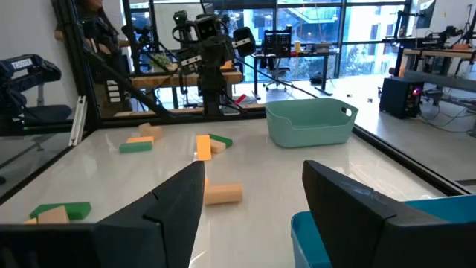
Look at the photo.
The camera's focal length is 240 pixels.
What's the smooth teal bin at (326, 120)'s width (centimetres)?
About 19.1 centimetres
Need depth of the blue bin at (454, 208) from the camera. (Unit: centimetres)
About 26.6 centimetres
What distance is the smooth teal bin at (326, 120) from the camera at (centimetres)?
About 65.4 centimetres
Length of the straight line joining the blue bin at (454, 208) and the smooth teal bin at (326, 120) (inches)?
About 16.0 inches
